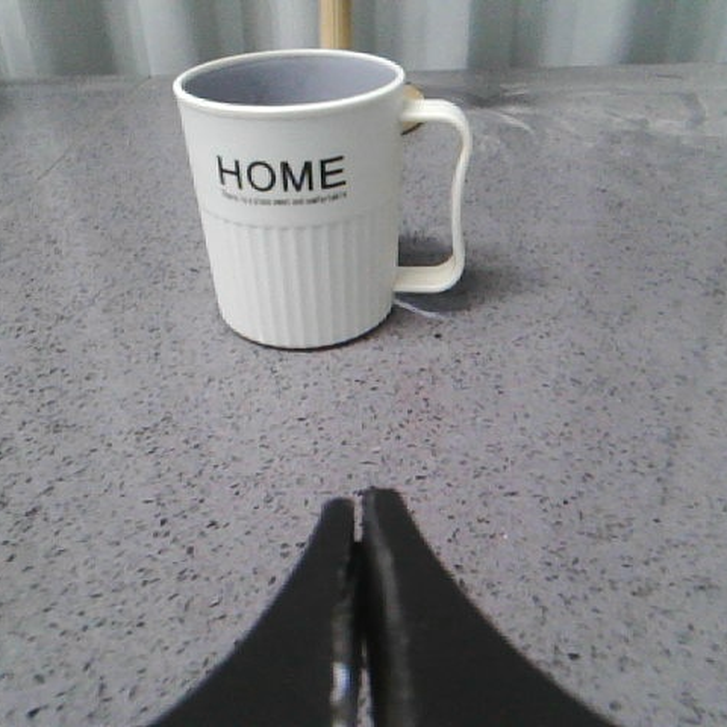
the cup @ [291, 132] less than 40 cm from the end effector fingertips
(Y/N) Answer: Y
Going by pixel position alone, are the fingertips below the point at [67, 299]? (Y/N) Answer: Y
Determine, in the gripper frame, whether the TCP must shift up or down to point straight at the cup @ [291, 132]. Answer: up
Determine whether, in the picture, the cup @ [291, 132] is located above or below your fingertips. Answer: above
